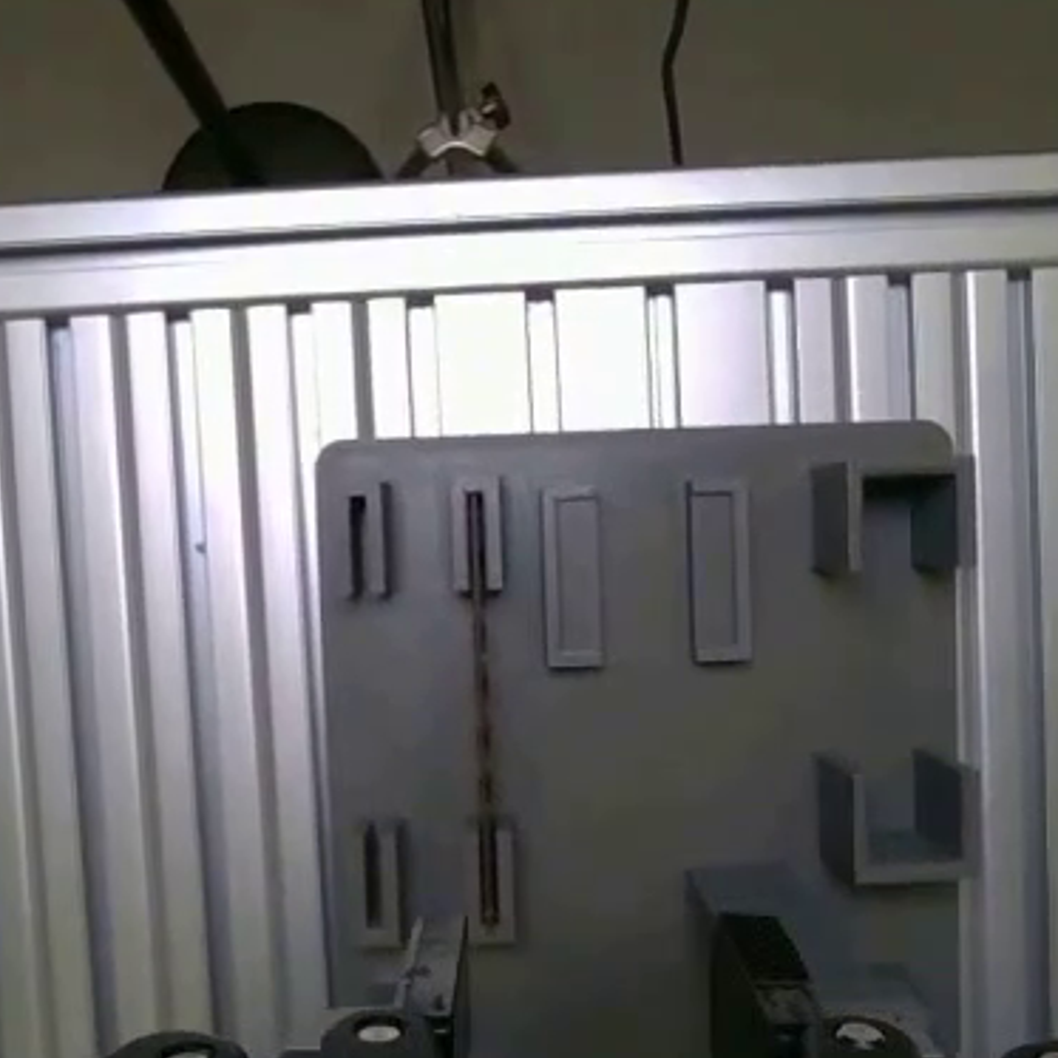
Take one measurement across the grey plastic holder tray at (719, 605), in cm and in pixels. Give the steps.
Real span ≈ 20.4 cm
Edge pixels: (330, 766), (954, 746)
Span in pixels = √((954 − 330)² + (766 − 746)²) = 624 px
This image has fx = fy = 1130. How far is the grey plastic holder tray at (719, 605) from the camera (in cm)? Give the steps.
Depth = focal length × real span ÷ span in pixels = 1130 × 20.4 ÷ 624 = 36.9 cm
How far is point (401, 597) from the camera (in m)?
0.36
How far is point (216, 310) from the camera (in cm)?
36.5
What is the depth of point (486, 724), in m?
0.36
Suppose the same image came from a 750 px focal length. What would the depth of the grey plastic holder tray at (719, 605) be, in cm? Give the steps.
Depth = focal length × real span ÷ span in pixels = 750 × 20.4 ÷ 624 = 24.5 cm
